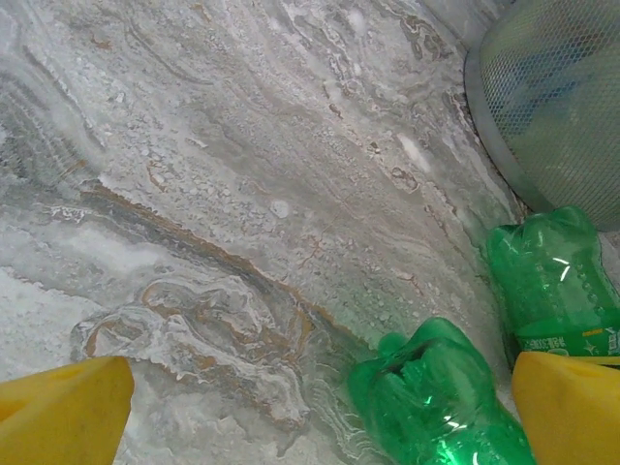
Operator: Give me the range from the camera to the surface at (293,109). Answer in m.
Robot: 0.227 metres.
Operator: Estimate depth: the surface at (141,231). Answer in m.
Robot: 0.168 metres.
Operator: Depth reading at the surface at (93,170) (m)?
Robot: 0.167 metres.
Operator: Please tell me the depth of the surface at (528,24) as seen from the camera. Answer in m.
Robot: 0.268 metres.
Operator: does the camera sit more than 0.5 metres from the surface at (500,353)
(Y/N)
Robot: N.
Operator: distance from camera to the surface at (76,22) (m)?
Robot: 0.184 metres.
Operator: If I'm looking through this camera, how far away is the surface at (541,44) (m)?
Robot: 0.254 metres.
